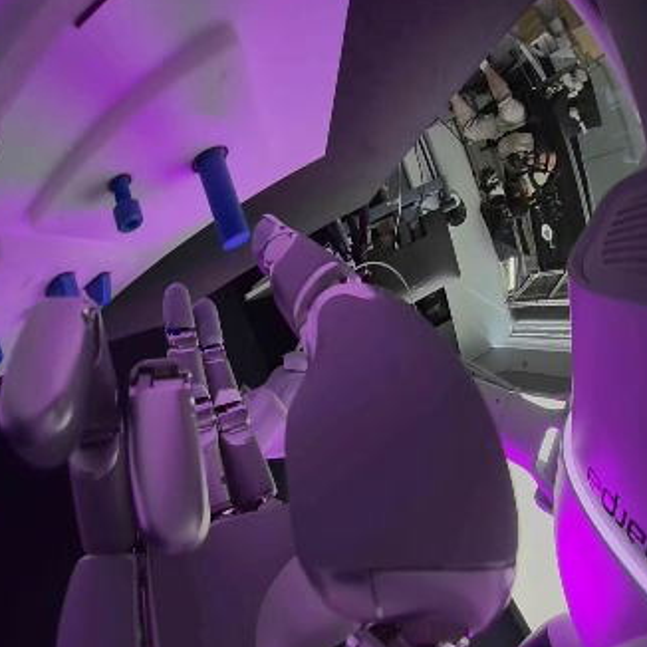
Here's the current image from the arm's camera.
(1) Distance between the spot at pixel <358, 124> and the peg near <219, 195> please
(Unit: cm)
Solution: Approximately 15.8 centimetres
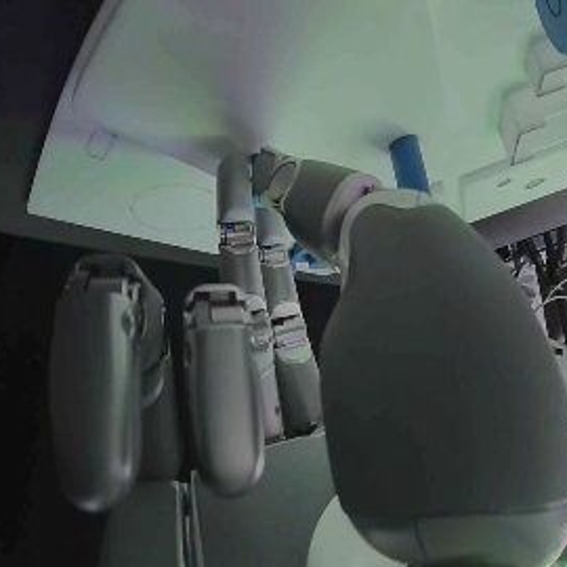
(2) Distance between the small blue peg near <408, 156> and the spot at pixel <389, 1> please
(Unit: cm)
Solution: Approximately 6.5 centimetres
